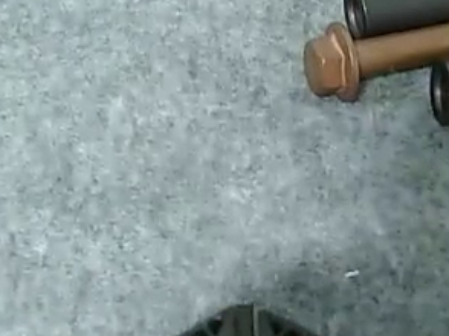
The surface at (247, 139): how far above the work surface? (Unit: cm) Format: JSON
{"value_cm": 0.0}
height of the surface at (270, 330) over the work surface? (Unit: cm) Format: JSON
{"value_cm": 4.1}
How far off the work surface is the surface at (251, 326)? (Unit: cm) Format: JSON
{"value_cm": 4.0}
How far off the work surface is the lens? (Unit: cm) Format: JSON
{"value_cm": 16.2}
